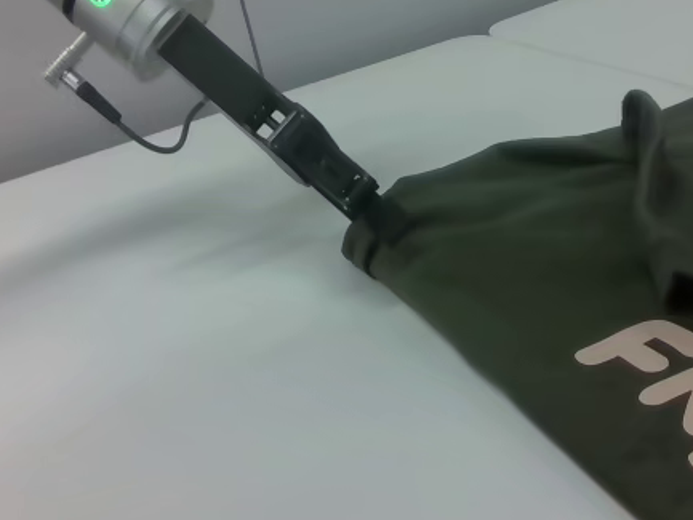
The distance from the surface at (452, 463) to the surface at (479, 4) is six hundred sixty-seven millimetres.
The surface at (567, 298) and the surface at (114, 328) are two hundred thirty-eight millimetres apart.
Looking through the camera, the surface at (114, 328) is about five hundred twenty millimetres away.
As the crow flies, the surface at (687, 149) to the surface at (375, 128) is two hundred forty-one millimetres.
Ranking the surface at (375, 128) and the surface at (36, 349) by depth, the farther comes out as the surface at (375, 128).
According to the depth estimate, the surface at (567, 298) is four hundred thirty-eight millimetres from the camera.
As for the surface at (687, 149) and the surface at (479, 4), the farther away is the surface at (479, 4).
